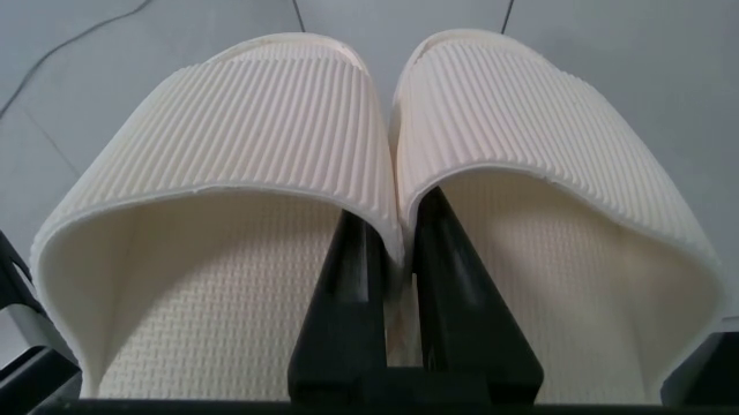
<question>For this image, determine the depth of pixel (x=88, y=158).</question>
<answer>741 millimetres</answer>
